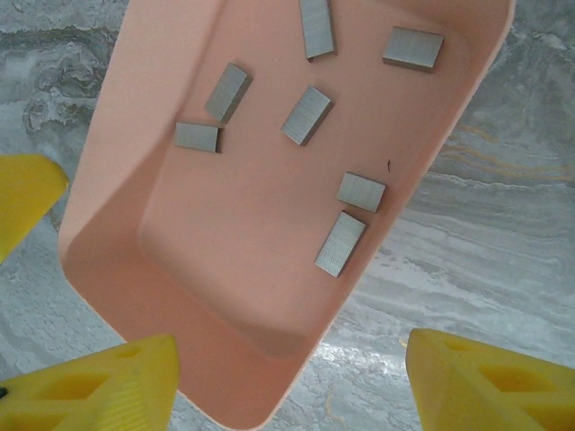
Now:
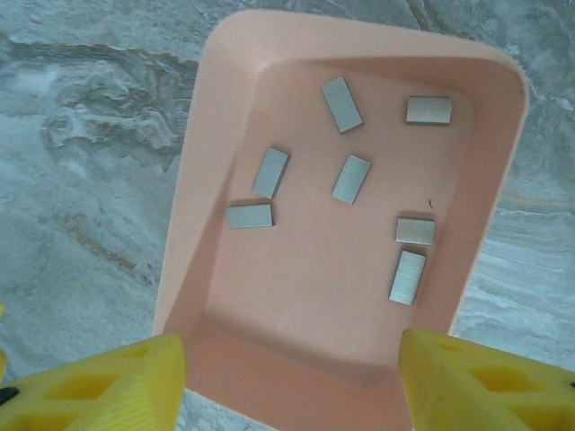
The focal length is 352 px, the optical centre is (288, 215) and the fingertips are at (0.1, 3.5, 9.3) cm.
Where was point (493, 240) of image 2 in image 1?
[464, 220]
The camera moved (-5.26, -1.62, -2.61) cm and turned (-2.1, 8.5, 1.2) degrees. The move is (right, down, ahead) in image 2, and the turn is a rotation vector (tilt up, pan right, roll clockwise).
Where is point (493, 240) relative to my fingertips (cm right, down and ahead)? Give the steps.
In image 1: (464, 220)
Lens distortion: small
With the camera's turn undone = (464, 220) rotated by (2.1, -8.5, -1.2) degrees = (403, 204)
Parallax in x = 403 - 493 = -90 px
Pixels from centre = 403 - 288 = 115 px
Depth = (focal length * move right - pixels from centre * move ahead) / parallax = (352 * (-5.26) - 115 * (-2.61)) / (-90) = (-1851.52 - (-300.15)) / (-90) = -1551.37 / (-90) = 17.2 cm
Right of the camera = (x - centre x) * depth / focal length = (493 - 288) * 17.2 / 352 = 10.0 cm
Down from the camera = (y - centre y) * depth / focal length = (240 - 215) * 17.2 / 352 = 1.2 cm
Offset = (right, down, depth) - fingertips = (10.0, 1.2, 17.2) - (0.1, 3.5, 9.3) = (9.9, -2.3, 7.9) cm
Is that point where the fingertips would close? no
